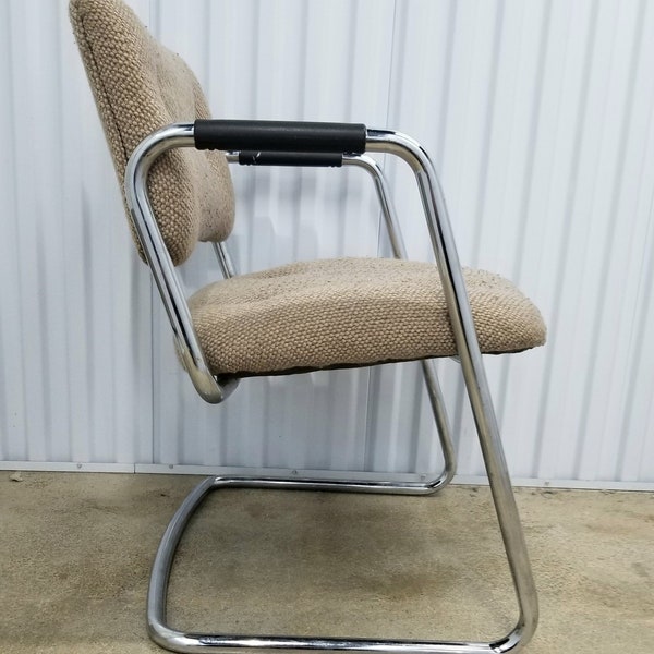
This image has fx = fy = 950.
**What does the curved chrome tube @ (471,370) measure across?**
3 centimetres

**Give the depth of the beige tweed seat cushion relative to the camera.**
121 centimetres

**Set the gripper width for the black rubber grip @ (279,135): how wide is it?**
3 centimetres

**Size comparison between the curved chrome tube @ (471,370) and the beige tweed seat cushion, please. Which is bigger?**
the curved chrome tube

**From the black rubber grip @ (279,135), how far is the curved chrome tube @ (471,370)?**
39 centimetres

**From the image, estimate how long the black rubber grip @ (279,135) really is.**
21 centimetres

